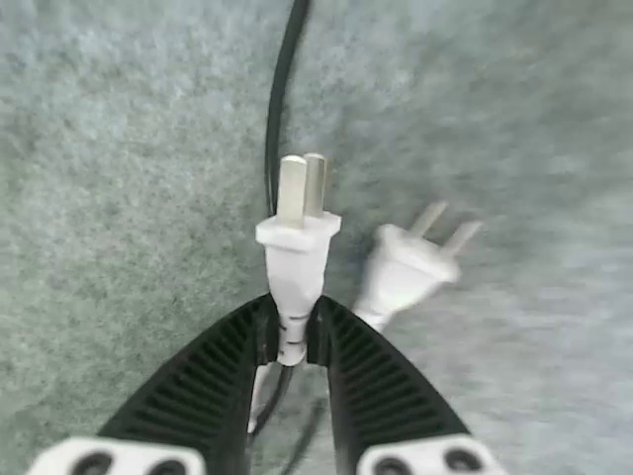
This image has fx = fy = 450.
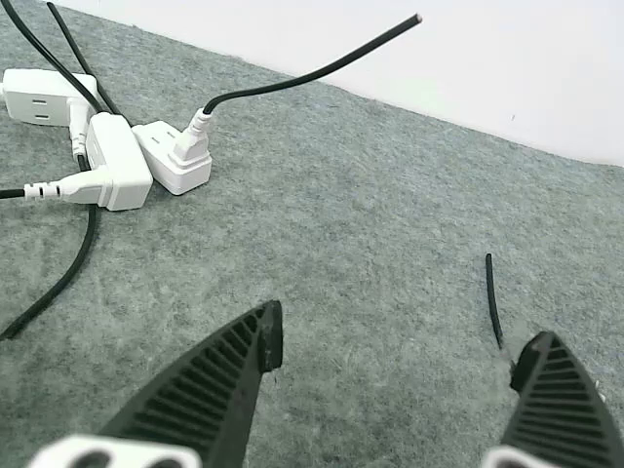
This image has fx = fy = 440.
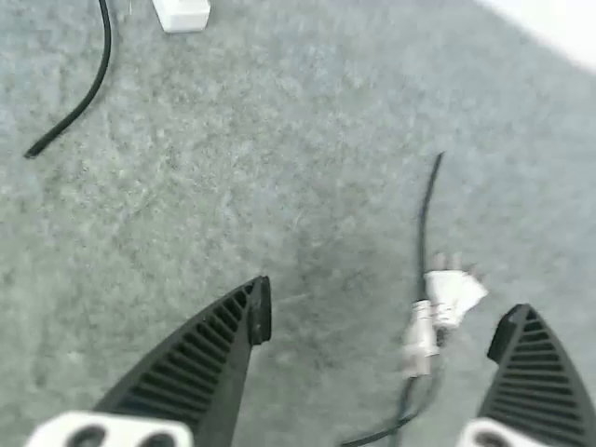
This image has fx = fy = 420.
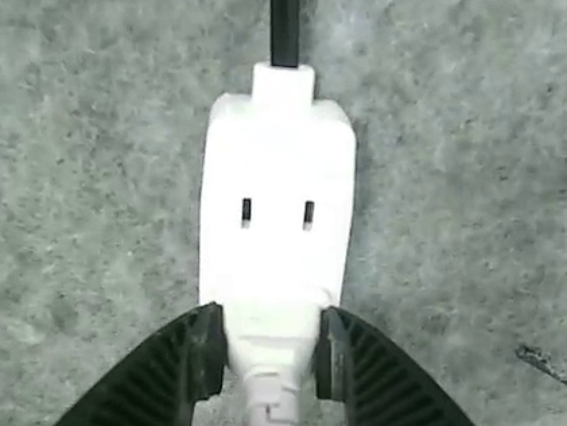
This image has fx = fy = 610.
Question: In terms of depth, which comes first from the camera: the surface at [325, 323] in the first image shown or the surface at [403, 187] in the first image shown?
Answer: surface at [325, 323] in the first image shown

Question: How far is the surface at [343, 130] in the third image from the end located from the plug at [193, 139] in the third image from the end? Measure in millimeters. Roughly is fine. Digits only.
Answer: 148

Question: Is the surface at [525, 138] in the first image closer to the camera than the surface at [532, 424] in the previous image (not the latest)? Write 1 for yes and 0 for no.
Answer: 0

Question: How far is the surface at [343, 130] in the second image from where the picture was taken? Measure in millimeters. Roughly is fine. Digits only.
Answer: 351

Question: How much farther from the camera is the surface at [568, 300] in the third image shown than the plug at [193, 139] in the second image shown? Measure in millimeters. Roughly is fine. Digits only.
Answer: 141

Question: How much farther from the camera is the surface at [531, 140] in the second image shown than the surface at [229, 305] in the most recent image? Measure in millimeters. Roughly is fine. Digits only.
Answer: 307

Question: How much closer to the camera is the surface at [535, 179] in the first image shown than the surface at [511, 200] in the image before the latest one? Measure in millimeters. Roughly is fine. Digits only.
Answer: 242

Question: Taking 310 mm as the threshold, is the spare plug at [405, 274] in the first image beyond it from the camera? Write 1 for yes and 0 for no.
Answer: 0

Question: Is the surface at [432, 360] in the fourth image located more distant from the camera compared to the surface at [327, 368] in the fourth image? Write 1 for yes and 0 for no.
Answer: 1

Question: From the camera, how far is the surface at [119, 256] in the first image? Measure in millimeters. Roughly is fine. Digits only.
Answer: 139

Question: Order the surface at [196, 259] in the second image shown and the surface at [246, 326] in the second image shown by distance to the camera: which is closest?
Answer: surface at [246, 326] in the second image shown

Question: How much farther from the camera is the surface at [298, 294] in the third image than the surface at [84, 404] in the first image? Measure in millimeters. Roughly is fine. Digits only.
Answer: 116

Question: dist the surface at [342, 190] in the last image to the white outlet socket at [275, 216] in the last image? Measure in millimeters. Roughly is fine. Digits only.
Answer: 15

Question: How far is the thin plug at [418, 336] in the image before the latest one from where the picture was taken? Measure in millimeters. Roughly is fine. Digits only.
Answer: 300

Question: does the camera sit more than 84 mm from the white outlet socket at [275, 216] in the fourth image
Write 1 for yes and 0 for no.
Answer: 1

